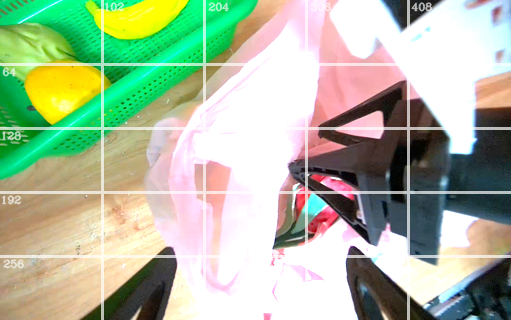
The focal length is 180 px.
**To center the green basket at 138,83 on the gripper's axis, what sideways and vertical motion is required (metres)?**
Left: 0.118 m / up: 0.066 m

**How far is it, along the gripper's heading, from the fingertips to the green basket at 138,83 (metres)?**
0.128 m

